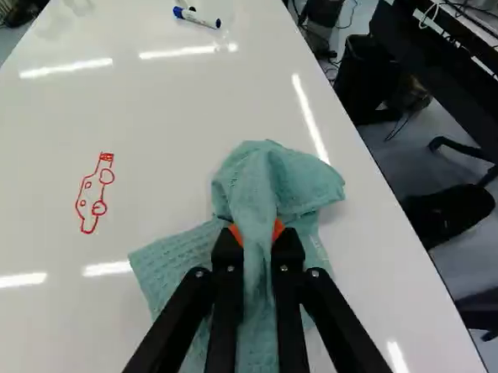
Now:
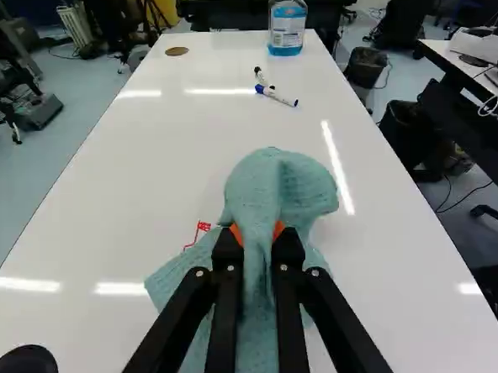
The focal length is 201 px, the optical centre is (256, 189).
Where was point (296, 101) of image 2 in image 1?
[218, 21]
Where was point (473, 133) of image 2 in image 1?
[417, 52]
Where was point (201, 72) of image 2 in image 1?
[114, 3]
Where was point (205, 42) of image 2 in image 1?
out of view
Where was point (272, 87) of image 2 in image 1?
[193, 9]
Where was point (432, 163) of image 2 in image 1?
[394, 102]
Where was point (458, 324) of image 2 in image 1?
[359, 209]
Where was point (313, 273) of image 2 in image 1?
on the gripper
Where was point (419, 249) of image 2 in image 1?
[329, 150]
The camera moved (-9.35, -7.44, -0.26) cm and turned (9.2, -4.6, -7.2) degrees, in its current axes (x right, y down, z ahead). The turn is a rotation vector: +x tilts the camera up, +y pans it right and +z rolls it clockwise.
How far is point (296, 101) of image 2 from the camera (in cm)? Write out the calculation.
Same point in image 1: (218, 21)
Lens distortion: small
Corrected for the turn = (218, 21) rotated by (-9.2, 4.6, 7.2) degrees = (255, 69)
Disparity in x = 255 - 296 = -41 px
Pixels from centre = 255 - 256 = -1 px
Depth = (focal length * move right - pixels from centre * move ahead) / disparity = (201 * (-9.35) - (-1) * (-0.26)) / (-41) = (-1879.35 - 0.26) / (-41) = -1879.61 / (-41) = 45.8 cm
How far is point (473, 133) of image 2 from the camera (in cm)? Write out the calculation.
Same point in image 1: (417, 52)
Lens distortion: too large to triangulate
Estimated depth ~ 60.2 cm
